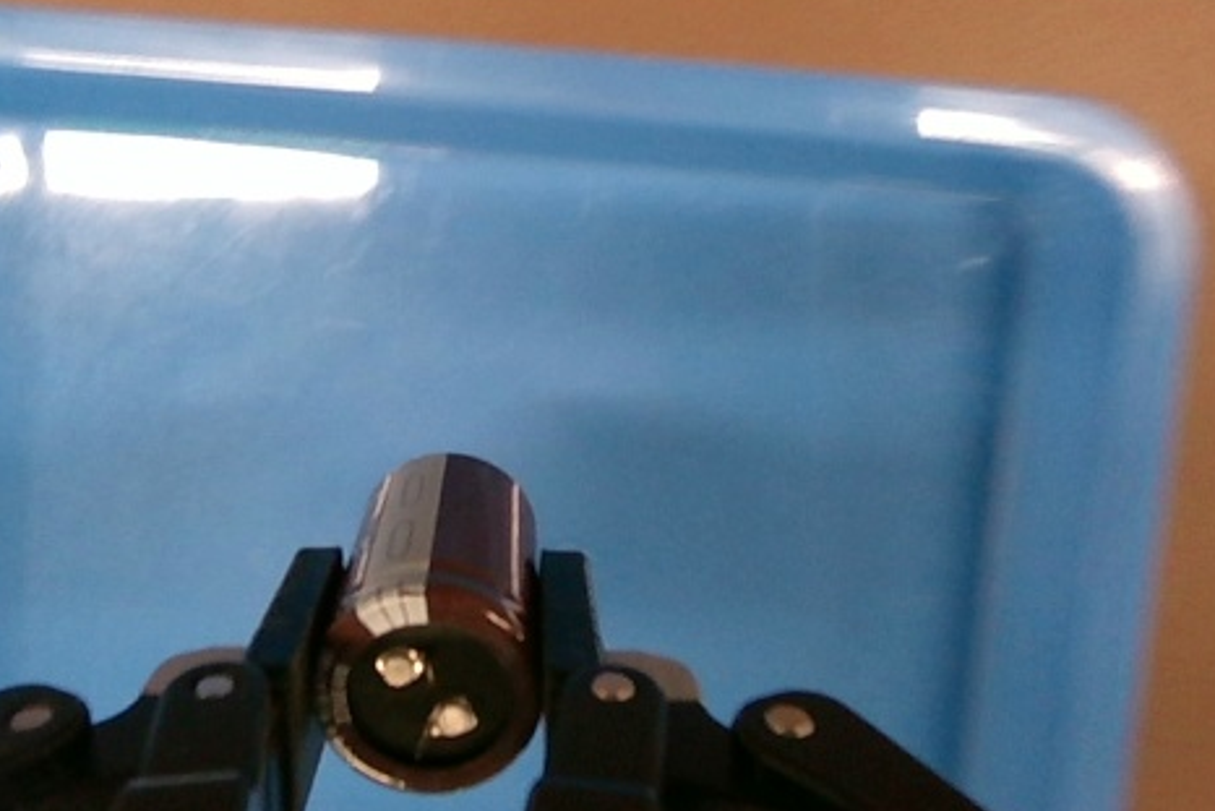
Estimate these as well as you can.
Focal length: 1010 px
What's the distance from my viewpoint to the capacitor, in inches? About 5.0 in from the camera.
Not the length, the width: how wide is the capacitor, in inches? About 1.1 in, judging by the image.
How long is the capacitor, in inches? Somewhere around 2.0 in.
